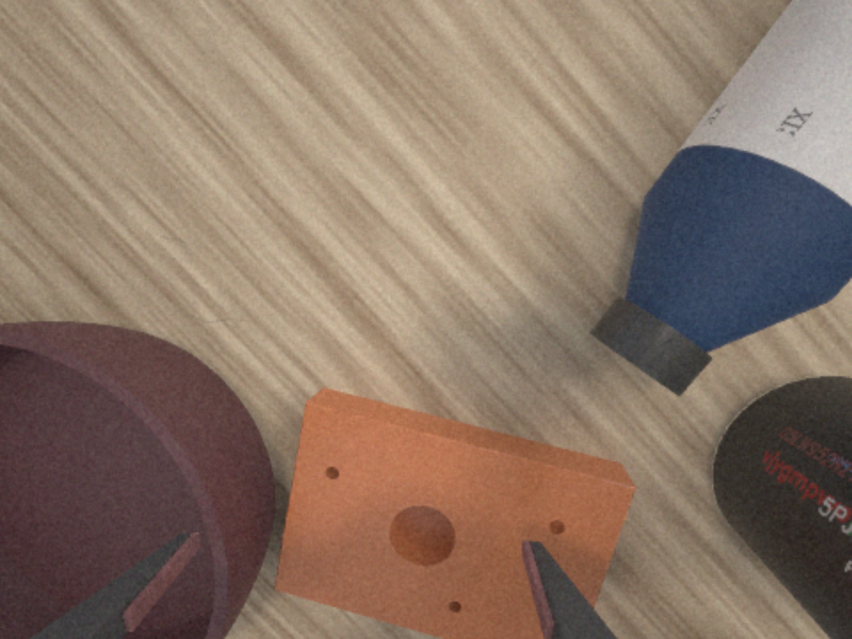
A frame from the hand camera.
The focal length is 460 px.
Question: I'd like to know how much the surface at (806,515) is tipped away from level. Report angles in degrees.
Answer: 90

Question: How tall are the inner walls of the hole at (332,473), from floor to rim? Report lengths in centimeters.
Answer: 0.6

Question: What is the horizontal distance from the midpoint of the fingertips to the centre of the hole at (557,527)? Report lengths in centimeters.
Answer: 6.1

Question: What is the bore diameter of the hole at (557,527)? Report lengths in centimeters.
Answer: 0.5

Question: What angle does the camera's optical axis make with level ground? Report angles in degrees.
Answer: 79

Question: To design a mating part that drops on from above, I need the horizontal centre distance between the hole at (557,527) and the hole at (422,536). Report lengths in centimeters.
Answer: 4.6

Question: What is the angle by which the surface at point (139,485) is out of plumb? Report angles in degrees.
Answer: 90

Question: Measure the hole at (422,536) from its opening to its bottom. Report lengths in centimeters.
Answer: 1.0

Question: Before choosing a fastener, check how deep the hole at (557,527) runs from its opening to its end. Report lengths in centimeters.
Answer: 0.4

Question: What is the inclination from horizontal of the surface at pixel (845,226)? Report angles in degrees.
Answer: 15

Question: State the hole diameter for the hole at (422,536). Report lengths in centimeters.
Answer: 2.3

